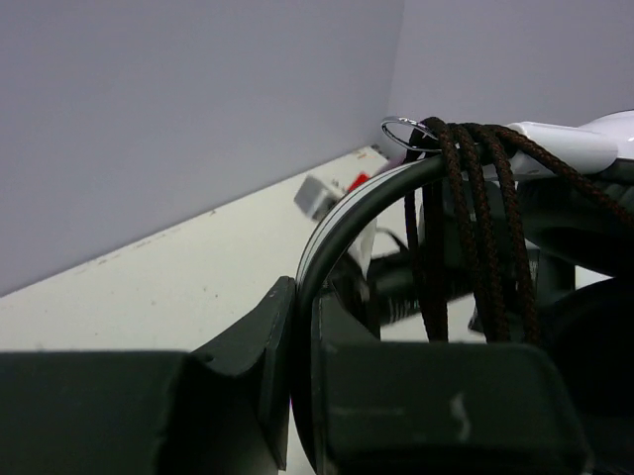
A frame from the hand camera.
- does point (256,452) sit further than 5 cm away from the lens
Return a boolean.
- True
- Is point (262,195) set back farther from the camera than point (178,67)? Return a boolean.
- True
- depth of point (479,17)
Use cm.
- About 67.1 cm.
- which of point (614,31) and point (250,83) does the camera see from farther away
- Point (250,83) is the more distant one.
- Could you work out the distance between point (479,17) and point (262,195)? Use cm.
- I get 54.1 cm.
